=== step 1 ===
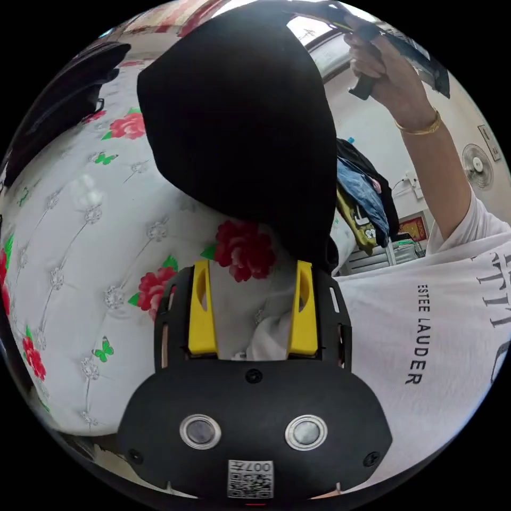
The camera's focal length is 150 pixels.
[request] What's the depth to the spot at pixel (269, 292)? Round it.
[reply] About 27 cm.
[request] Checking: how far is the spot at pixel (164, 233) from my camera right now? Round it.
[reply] About 21 cm.
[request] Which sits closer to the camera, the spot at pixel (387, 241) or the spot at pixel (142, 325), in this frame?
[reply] The spot at pixel (142, 325).
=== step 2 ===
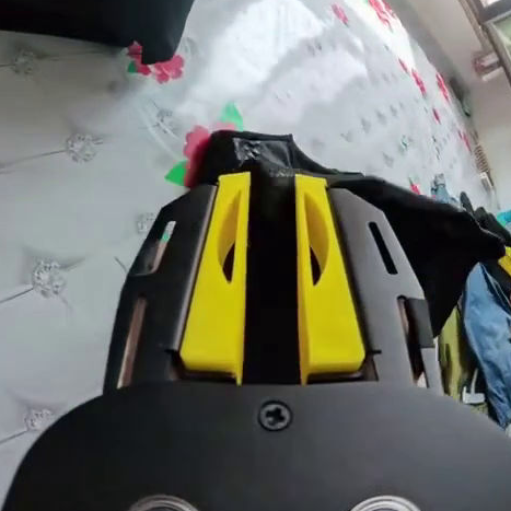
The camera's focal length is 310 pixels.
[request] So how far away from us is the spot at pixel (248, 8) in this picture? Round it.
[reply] About 48 cm.
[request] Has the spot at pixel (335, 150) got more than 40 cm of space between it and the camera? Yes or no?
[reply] Yes.
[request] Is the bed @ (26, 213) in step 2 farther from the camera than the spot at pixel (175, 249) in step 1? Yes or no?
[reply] Yes.
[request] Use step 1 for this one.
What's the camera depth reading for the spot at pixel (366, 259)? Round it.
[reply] About 143 cm.
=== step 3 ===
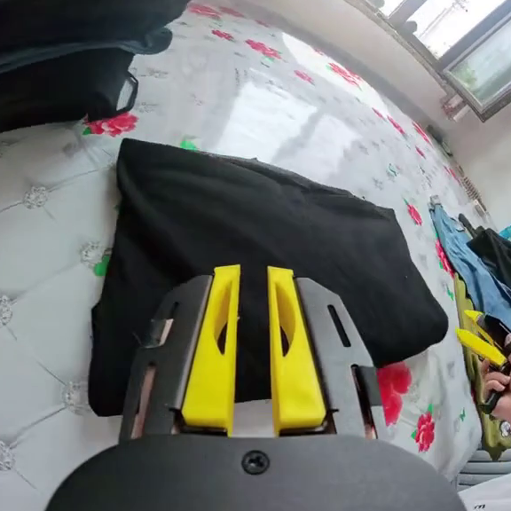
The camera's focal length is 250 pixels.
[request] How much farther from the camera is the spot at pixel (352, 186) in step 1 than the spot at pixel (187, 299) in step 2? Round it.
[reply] 60 cm.
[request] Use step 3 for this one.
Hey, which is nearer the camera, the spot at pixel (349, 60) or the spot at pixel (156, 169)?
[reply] The spot at pixel (156, 169).
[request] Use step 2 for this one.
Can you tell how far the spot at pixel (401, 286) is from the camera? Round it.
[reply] About 8 cm.
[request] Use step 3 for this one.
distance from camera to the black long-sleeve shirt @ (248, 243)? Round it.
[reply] About 29 cm.
